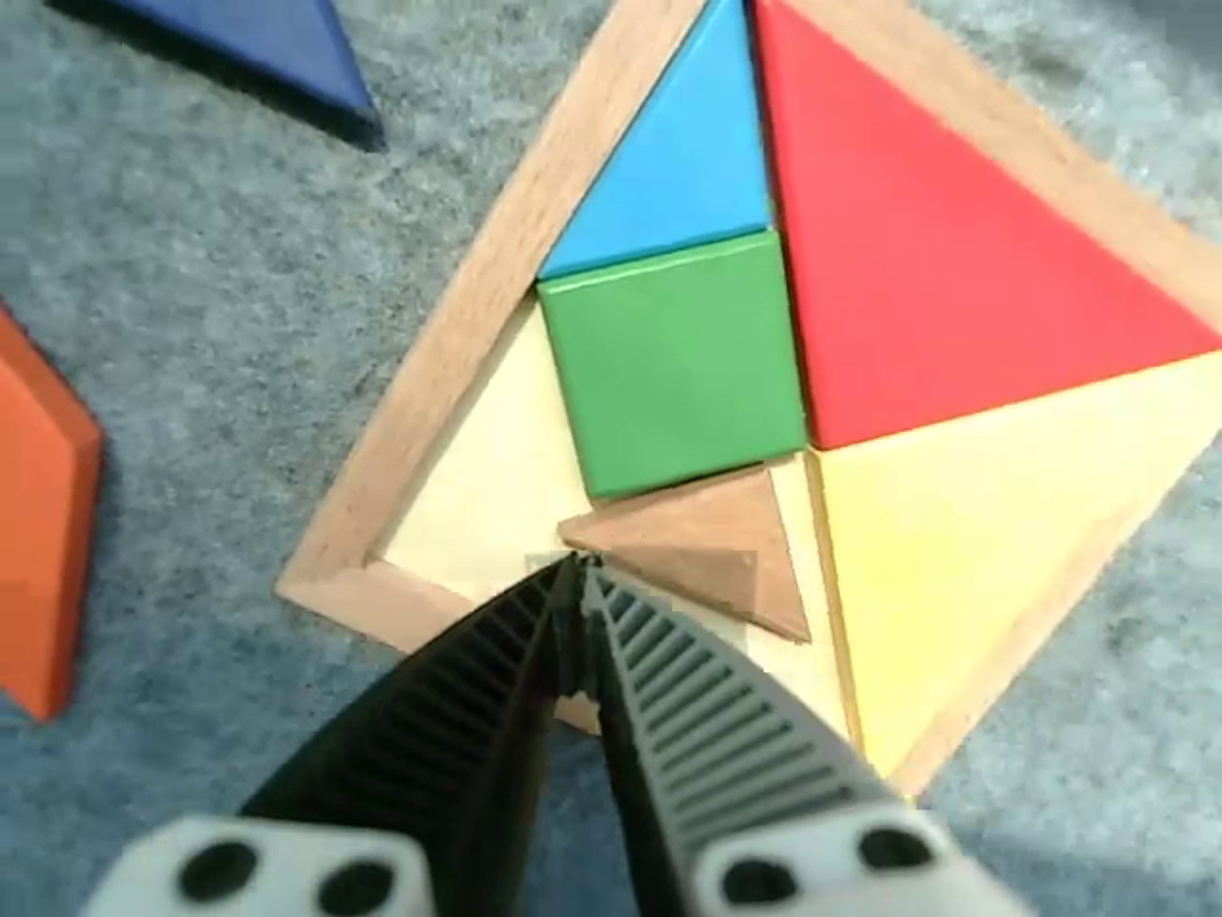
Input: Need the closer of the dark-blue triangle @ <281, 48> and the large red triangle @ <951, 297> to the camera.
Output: I'd say the dark-blue triangle.
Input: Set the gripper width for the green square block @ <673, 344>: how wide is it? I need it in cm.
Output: 3.5 cm
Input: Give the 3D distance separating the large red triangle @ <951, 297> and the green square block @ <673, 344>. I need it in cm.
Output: Looks like 4.4 cm.
